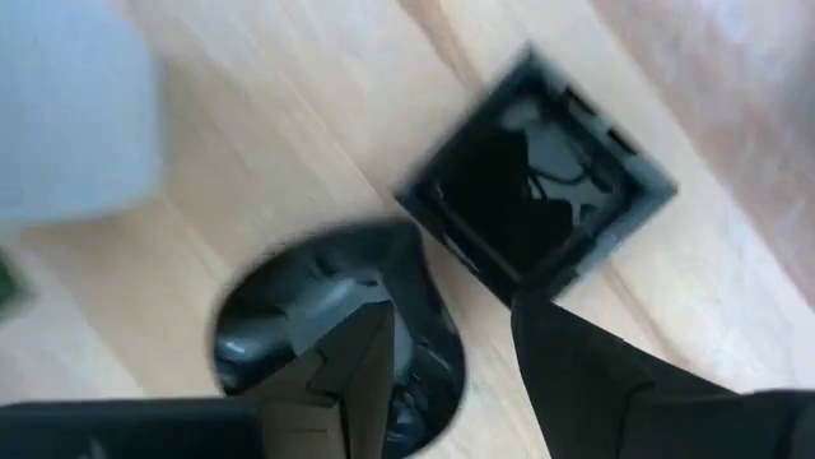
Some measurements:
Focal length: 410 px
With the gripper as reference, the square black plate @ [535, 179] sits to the right.
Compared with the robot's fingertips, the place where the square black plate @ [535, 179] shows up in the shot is higher.
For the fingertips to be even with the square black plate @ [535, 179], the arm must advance 4 cm.
